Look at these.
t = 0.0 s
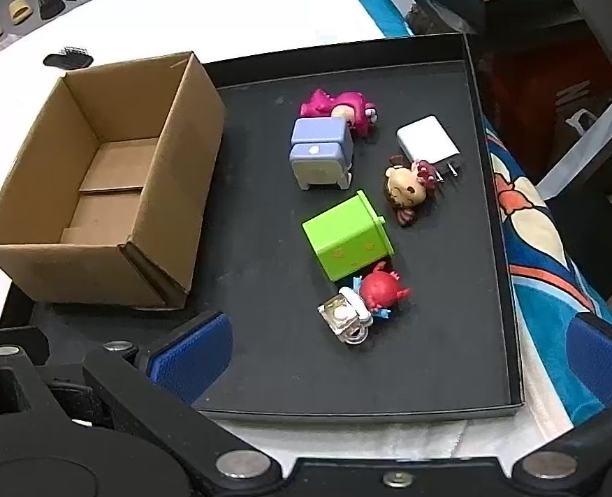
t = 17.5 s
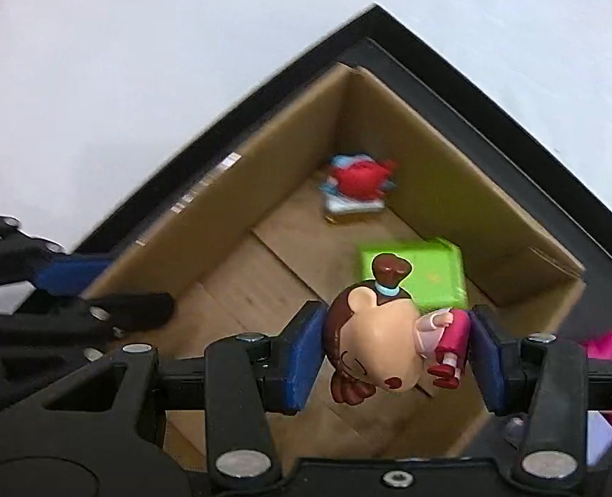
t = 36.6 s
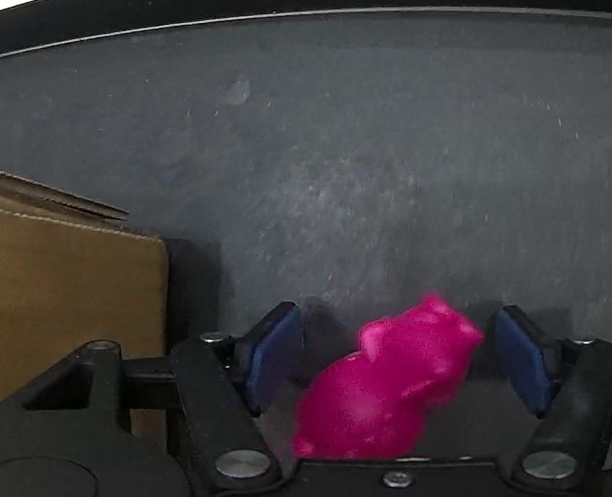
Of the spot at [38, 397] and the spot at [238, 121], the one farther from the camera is the spot at [238, 121].
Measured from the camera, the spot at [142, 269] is 0.160 m away.
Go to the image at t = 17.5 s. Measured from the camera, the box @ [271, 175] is 0.272 m away.
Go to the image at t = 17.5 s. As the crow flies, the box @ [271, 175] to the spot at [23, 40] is 0.261 m.
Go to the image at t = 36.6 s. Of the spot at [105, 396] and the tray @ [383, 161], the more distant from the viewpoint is the tray @ [383, 161].
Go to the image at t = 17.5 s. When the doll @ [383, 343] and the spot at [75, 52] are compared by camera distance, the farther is the spot at [75, 52].
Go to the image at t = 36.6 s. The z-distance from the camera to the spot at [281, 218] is 0.187 m.
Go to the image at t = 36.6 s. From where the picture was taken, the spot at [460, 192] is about 0.172 m away.
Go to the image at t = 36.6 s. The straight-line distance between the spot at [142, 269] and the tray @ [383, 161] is 0.090 m.
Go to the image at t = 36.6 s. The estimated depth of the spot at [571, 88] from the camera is 0.163 m.
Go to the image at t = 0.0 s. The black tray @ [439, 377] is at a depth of 0.342 m.
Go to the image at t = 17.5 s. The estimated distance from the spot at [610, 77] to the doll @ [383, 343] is 0.384 m.
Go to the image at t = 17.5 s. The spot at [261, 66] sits 0.357 m from the camera.
